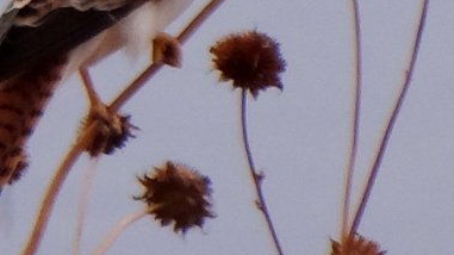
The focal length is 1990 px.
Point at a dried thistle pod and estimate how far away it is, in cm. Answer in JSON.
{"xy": [176, 196], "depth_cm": 77.4}
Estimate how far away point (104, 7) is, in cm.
89.1
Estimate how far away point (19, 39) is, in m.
0.83
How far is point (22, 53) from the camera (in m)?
0.82
